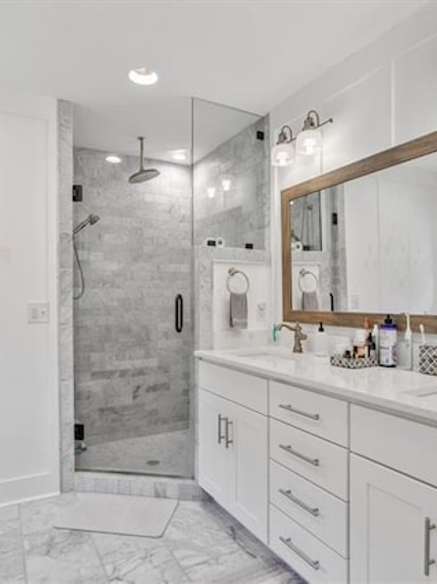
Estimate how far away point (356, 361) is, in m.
1.864
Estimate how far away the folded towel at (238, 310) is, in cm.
257.5
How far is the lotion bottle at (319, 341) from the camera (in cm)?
227.2
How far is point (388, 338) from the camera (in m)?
1.836
